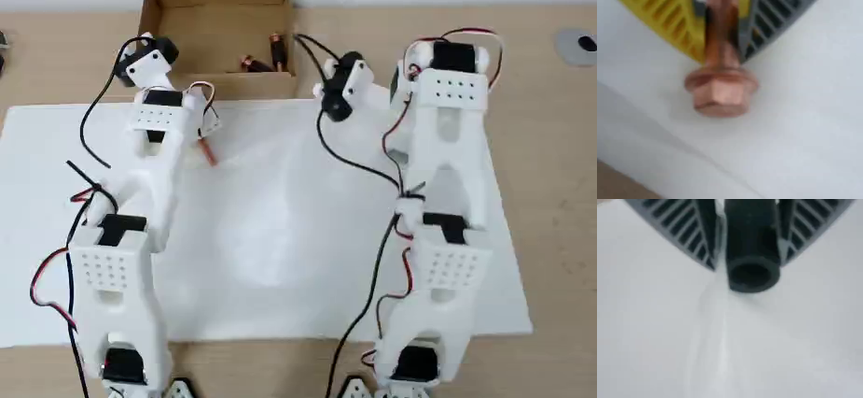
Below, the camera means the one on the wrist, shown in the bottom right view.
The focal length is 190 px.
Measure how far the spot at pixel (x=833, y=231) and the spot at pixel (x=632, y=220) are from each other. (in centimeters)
About 16.8 centimeters, straight-line.
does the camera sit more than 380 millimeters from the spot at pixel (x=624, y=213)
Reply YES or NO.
NO
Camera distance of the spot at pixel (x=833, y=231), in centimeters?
Roughly 15.9 centimeters.
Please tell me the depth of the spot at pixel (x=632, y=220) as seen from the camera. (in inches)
It's 6.2 inches away.
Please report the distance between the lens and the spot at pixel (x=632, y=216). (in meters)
The camera is 0.155 meters from the spot at pixel (x=632, y=216).
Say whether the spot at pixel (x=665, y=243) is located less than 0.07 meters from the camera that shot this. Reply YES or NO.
NO
